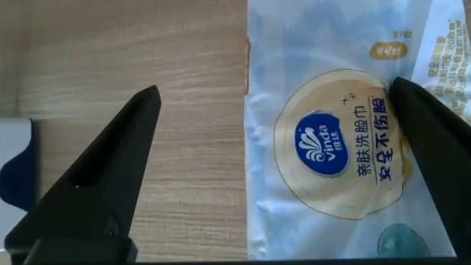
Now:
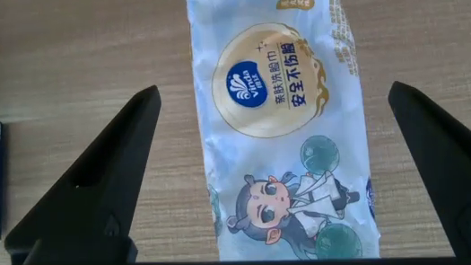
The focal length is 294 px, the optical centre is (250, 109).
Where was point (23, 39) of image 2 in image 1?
[52, 30]
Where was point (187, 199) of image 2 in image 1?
[220, 217]
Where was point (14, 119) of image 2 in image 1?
[46, 116]
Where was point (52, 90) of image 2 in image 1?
[81, 87]
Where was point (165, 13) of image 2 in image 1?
[198, 2]
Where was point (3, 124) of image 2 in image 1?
[33, 121]
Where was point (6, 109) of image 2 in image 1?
[38, 105]
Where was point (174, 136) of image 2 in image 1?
[206, 146]
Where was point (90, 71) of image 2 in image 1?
[118, 68]
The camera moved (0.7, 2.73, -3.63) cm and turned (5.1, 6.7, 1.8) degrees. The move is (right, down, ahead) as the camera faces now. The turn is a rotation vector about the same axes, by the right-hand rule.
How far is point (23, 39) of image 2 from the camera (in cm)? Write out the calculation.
Same point in image 1: (52, 30)
Lens distortion: small
Without the rotation = (52, 30) rotated by (-5.1, -6.7, -1.8) degrees = (0, 59)
Parallax in x = 0 - 23 = -23 px
Pixels from centre = 0 - 250 = -250 px
Depth = (focal length * move right - pixels from centre * move ahead) / parallax = (294 * 0.7 - (-250) * (-3.63)) / (-23) = (205.8 - 907.5) / (-23) = -701.7 / (-23) = 30.5 cm
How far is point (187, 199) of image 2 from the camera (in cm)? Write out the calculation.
Same point in image 1: (220, 217)
Lens distortion: small
Without the rotation = (220, 217) rotated by (-5.1, -6.7, -1.8) degrees = (187, 252)
Parallax in y = 252 - 199 = 53 px
Pixels from centre = 252 - 109 = 143 px
Depth = (focal length * move down - pixels from centre * move ahead) / parallax = (294 * 2.73 - 143 * (-3.63)) / 53 = (802.62 - (-519.09)) / 53 = 1321.71 / 53 = 24.9 cm
